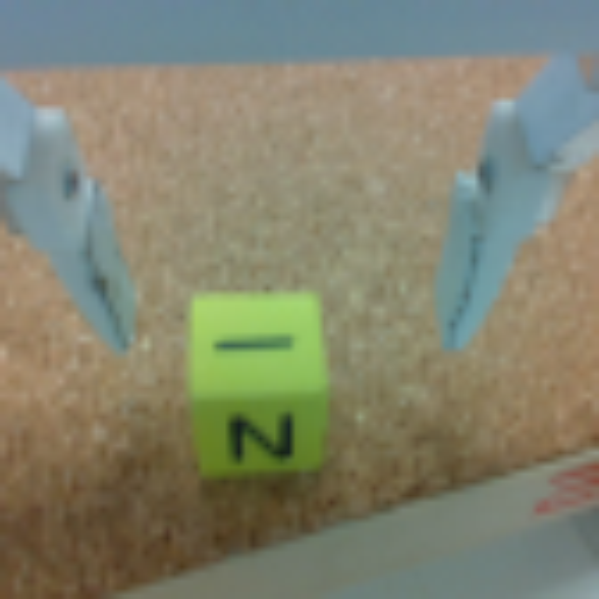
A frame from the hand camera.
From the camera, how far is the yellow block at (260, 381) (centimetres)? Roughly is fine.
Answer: 19 centimetres
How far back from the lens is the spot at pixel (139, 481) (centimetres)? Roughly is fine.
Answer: 21 centimetres
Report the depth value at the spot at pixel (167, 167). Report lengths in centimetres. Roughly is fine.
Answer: 30 centimetres
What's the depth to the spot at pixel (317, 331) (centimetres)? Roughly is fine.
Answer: 20 centimetres
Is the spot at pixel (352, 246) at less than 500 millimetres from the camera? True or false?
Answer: true
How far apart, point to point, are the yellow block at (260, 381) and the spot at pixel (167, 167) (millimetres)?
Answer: 143 millimetres
